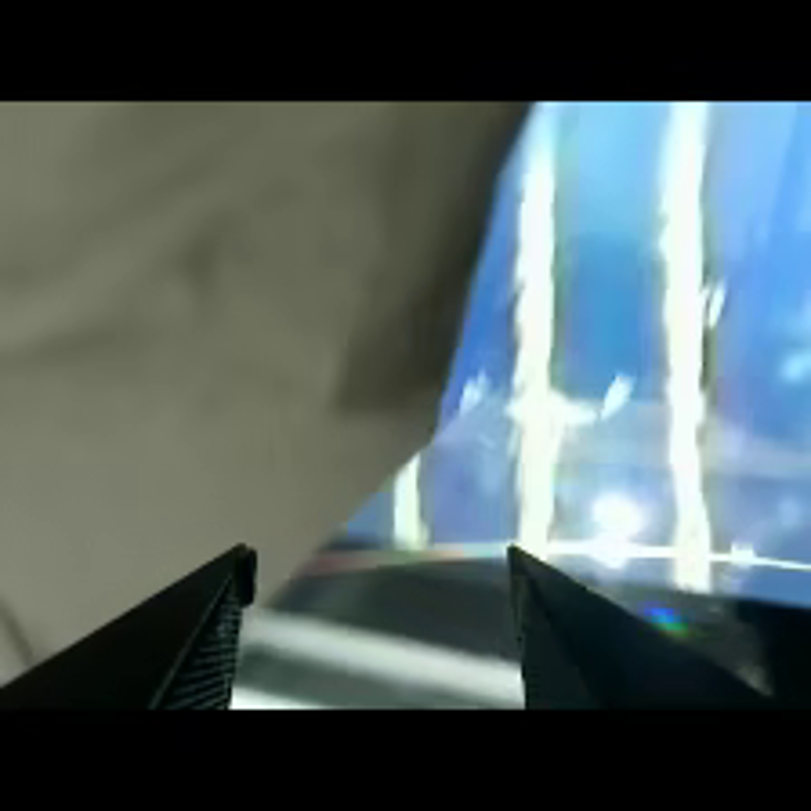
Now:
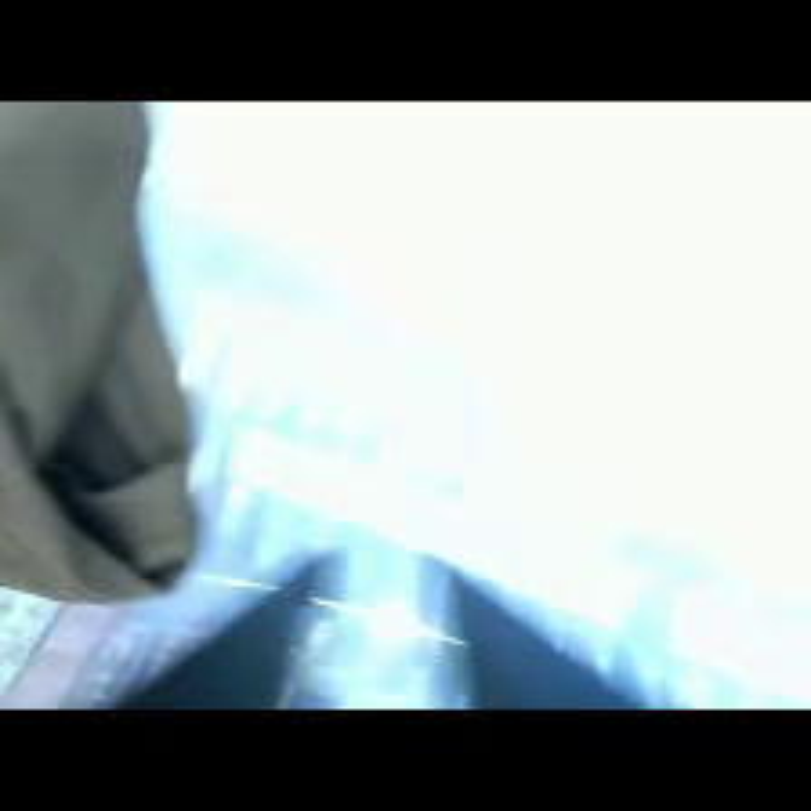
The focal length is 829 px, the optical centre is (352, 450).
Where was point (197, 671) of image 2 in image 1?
on the gripper
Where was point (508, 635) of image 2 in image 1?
on the gripper
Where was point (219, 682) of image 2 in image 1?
on the gripper
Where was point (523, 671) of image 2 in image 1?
on the gripper
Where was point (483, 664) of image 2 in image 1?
on the gripper
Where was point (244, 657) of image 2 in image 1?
on the gripper
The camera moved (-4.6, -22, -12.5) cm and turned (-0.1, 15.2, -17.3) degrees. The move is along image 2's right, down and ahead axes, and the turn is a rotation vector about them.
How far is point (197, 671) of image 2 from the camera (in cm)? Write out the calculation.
In image 1: it moves with the camera, so can't triangulate
Depth by eye: about 11.3 cm
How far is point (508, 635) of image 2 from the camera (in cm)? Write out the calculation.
In image 1: it moves with the camera, so can't triangulate
Depth by eye: about 12.6 cm
